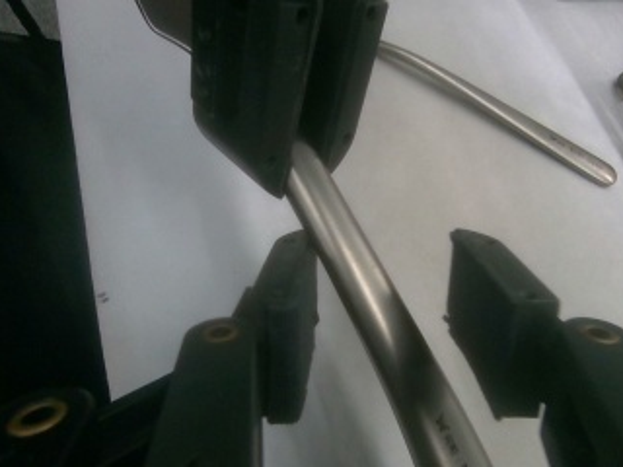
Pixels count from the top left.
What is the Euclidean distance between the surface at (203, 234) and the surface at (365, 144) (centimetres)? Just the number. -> 6.9
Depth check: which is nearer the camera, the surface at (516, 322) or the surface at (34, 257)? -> surface at (516, 322)
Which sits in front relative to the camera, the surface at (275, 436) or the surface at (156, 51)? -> surface at (275, 436)
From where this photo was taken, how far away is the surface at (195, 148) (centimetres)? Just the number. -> 14.6
